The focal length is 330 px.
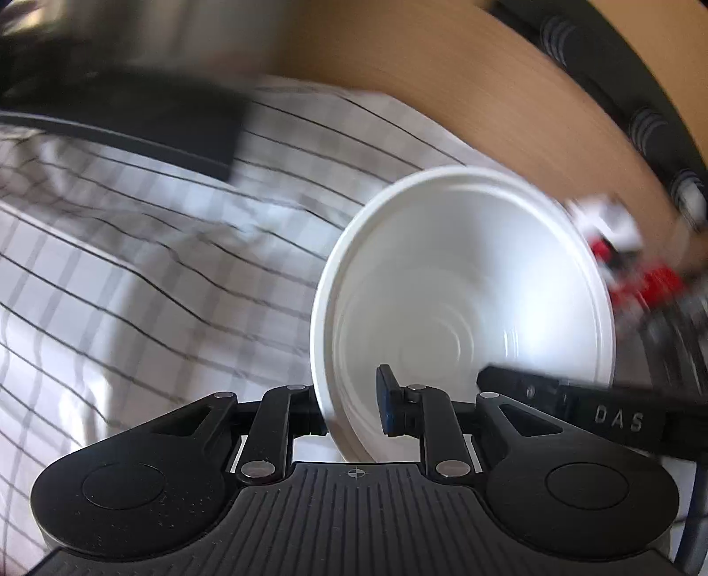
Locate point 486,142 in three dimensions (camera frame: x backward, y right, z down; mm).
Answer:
(-330, 149, -170)

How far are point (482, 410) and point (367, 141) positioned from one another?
32.9 centimetres

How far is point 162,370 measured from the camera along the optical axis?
243mm

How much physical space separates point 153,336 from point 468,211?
0.838ft

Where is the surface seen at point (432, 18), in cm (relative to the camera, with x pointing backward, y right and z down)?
(-23.1, 7.4, -26.2)

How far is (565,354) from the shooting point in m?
0.146

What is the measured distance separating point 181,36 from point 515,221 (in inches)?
10.30

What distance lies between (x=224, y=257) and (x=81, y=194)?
19.7cm

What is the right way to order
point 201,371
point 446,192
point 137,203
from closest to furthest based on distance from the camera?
point 446,192
point 201,371
point 137,203

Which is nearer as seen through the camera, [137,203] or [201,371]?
[201,371]

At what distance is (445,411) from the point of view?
84 millimetres

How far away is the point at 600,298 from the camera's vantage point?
0.129 metres

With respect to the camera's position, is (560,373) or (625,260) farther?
(625,260)

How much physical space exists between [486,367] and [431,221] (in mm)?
89

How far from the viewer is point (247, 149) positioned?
324mm

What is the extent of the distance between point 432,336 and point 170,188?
32.6cm

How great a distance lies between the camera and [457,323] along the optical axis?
6.80 inches

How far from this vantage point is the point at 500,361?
0.568 ft

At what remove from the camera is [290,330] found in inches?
12.64

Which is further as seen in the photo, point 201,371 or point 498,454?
point 201,371

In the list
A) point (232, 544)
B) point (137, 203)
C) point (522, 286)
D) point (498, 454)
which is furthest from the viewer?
point (137, 203)

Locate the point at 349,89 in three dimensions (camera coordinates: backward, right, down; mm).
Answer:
(-299, -6, -209)

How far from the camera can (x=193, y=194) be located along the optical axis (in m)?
0.329
